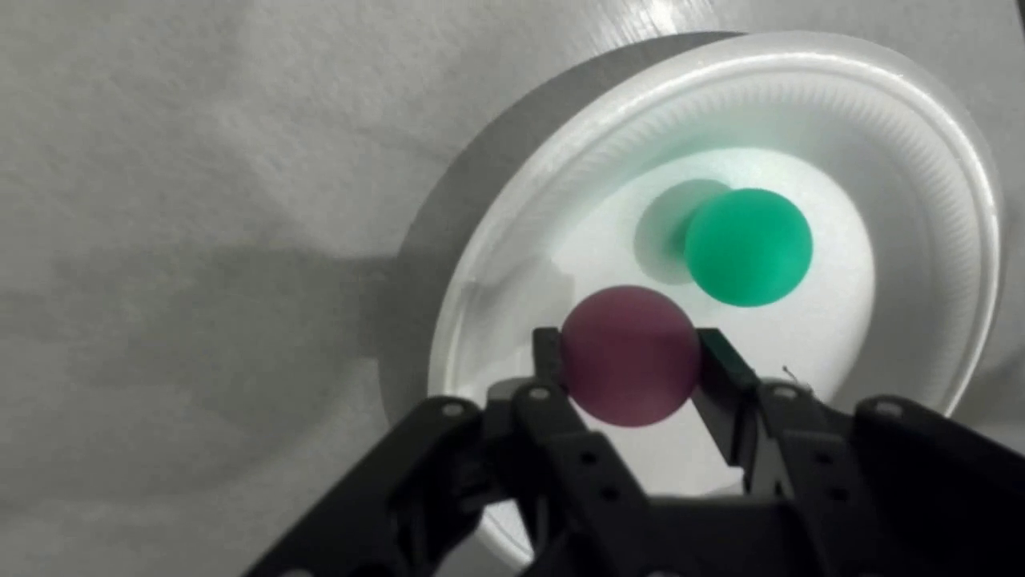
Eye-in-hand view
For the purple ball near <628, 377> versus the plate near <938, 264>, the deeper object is the plate.
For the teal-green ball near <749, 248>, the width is 3.9 centimeters.
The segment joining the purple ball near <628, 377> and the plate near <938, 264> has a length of 15.5 centimeters.
